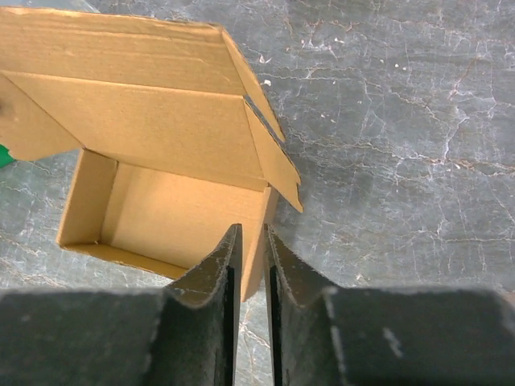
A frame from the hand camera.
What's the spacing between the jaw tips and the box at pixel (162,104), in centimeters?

The box at pixel (162,104) is 9.3 centimetres away.

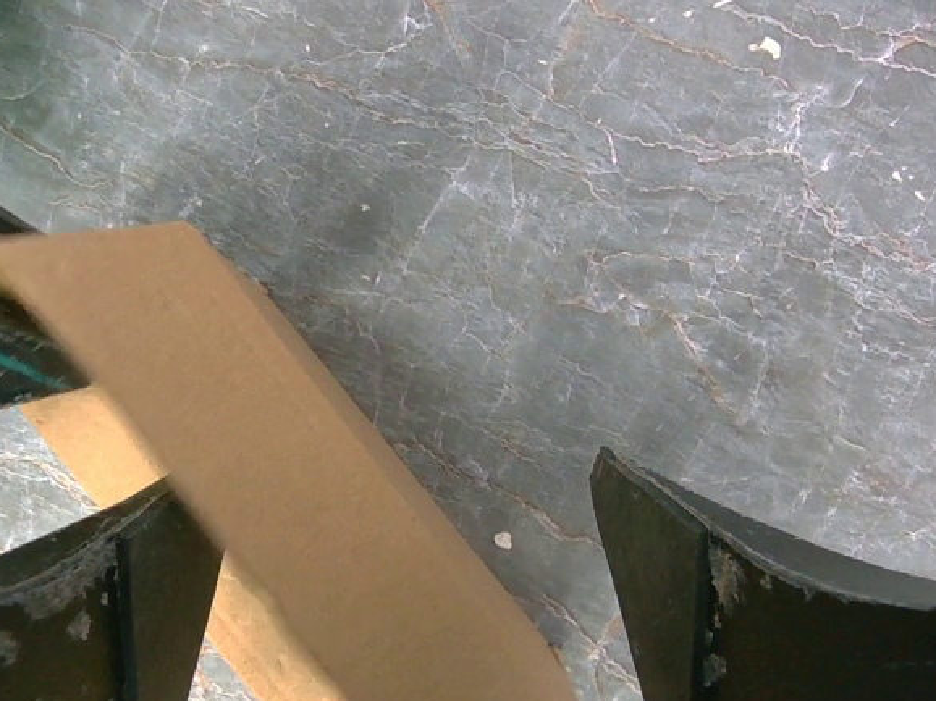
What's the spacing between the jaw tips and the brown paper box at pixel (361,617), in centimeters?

The brown paper box is 3.8 centimetres away.

